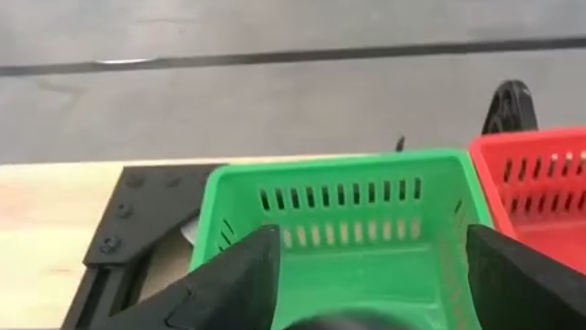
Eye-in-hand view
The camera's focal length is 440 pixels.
Depth-wise, point x=309, y=22 exceeds point x=111, y=185 by 5.8 ft.
Looking through the camera, point x=2, y=270 is about 0.8 ft away.
From the viewpoint of this photo, point x=467, y=10 is 6.4 ft away.
Measured from the camera, point x=349, y=132 is 5.0 ft away.
From where the picture was taken, point x=420, y=50 is about 5.8 ft away.
The distance of point x=539, y=112 from point x=309, y=22 is about 3.6 ft.
The range from the camera to point x=539, y=112 is 4.7 ft.
